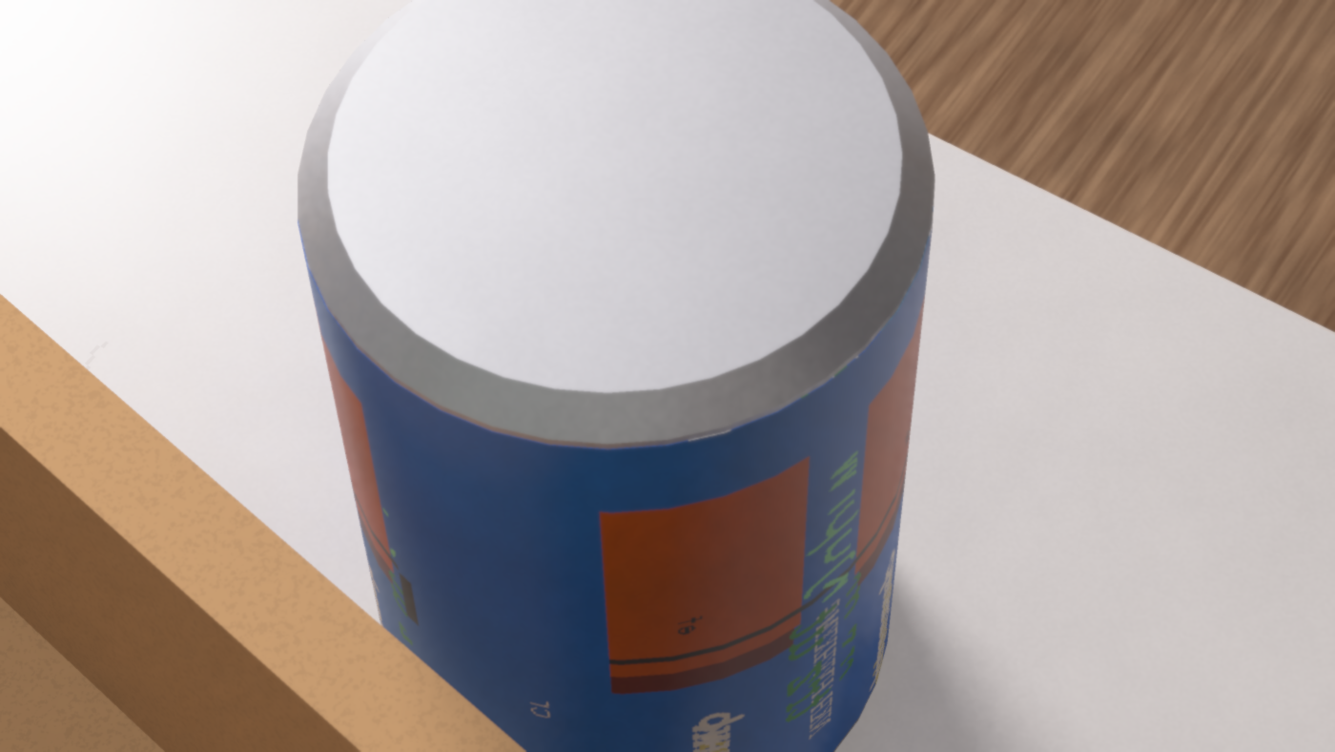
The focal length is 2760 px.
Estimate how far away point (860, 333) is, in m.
0.306
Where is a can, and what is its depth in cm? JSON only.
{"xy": [626, 357], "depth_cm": 30.1}
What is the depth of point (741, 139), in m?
0.318
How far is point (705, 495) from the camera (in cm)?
31.1
